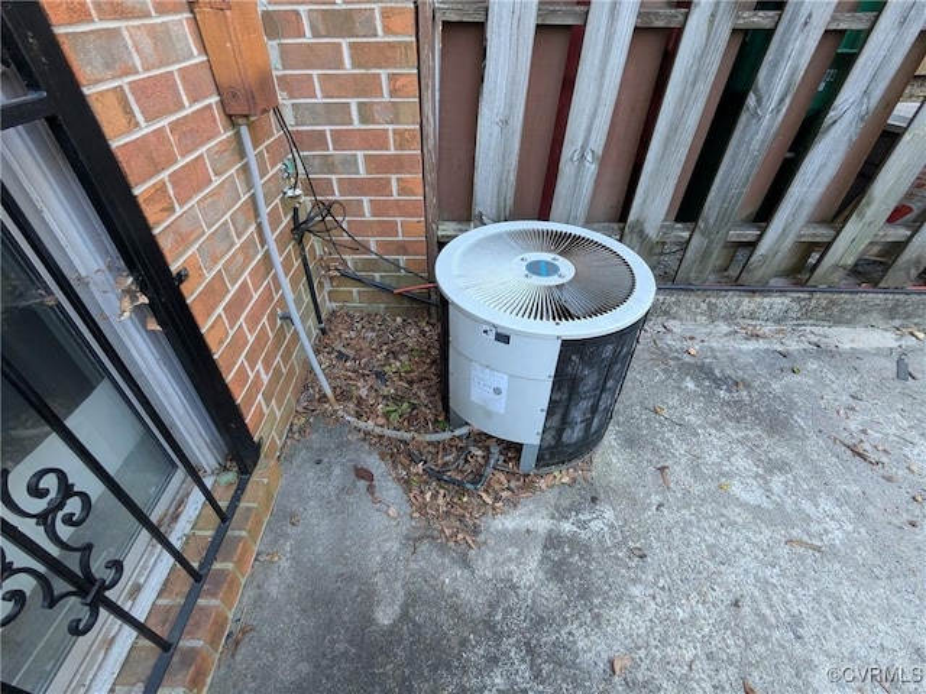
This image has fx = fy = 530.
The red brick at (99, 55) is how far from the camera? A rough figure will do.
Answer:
1.1 m
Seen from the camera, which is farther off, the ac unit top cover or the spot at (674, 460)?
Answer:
the spot at (674, 460)
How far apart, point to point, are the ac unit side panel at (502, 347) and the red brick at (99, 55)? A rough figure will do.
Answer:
1.1 m
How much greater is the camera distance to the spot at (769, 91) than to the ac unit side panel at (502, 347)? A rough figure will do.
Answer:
0.4 m
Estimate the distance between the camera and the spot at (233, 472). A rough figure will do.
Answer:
1.6 m
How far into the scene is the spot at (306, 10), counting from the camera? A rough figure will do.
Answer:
1.6 m
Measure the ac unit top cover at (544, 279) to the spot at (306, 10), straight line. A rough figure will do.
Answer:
1.1 m
